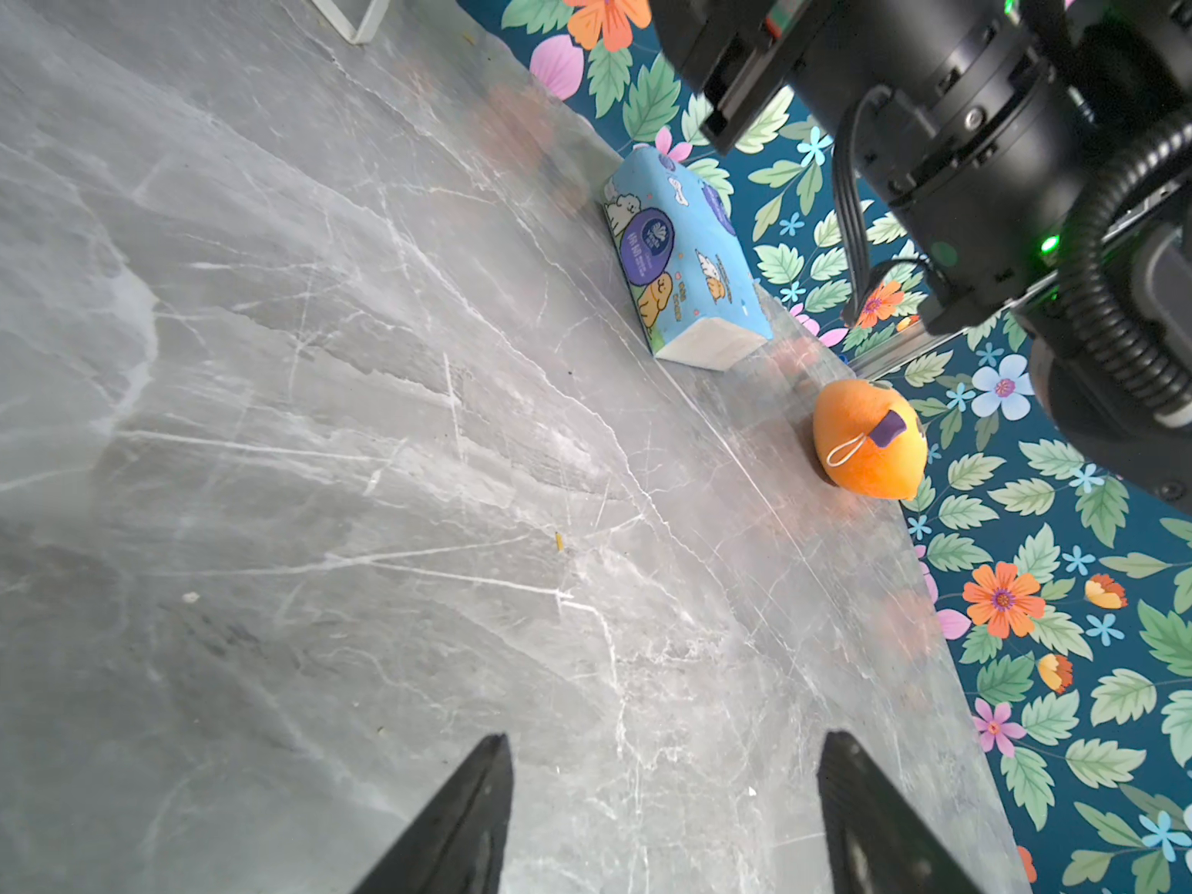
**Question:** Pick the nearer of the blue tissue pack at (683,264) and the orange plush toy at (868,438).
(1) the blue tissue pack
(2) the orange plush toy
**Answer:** (1)

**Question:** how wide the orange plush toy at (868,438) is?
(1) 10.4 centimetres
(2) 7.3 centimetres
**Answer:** (1)

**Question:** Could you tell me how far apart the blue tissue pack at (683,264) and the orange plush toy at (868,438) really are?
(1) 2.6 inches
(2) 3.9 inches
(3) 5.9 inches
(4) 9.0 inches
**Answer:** (4)

